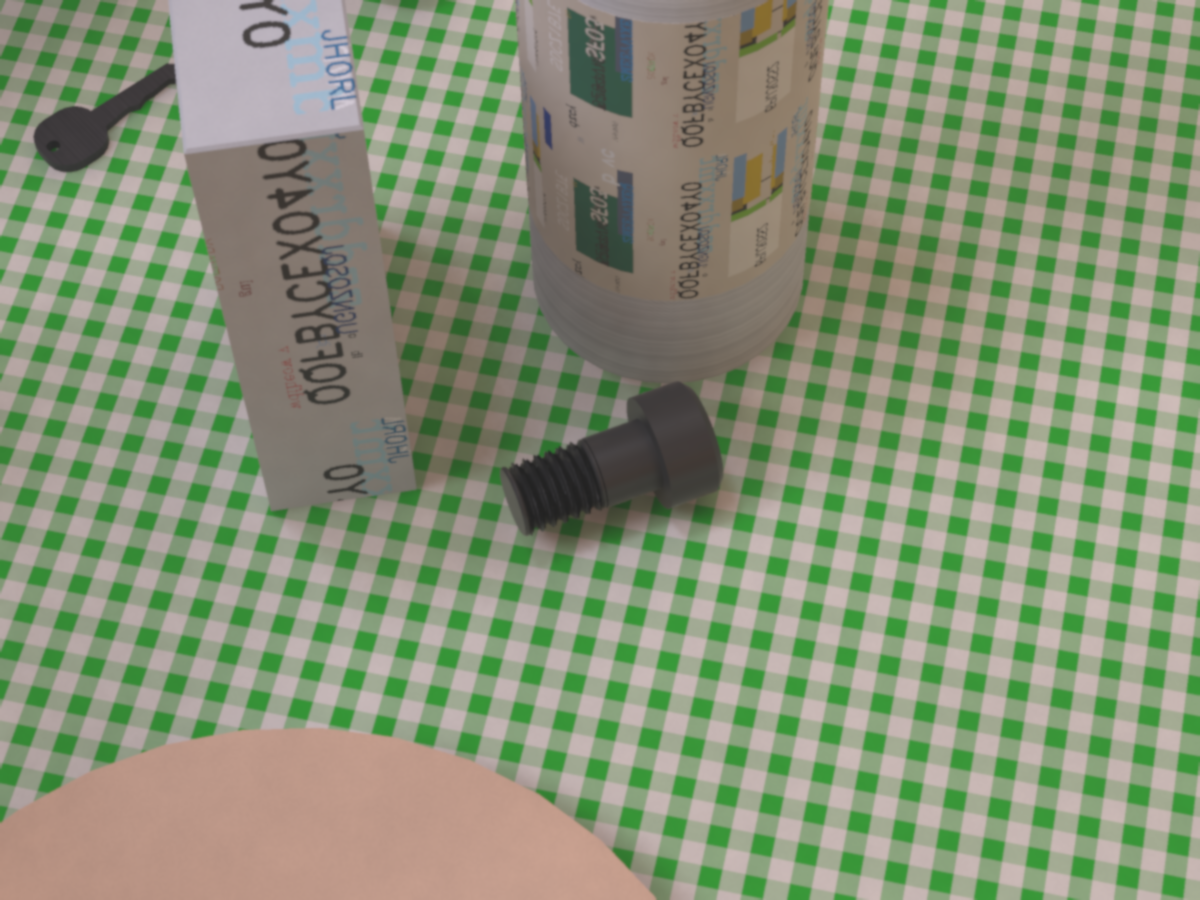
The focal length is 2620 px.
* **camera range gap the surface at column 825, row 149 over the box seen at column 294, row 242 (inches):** 6.3
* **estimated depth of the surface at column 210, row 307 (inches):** 28.8
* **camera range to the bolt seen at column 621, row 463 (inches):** 26.6
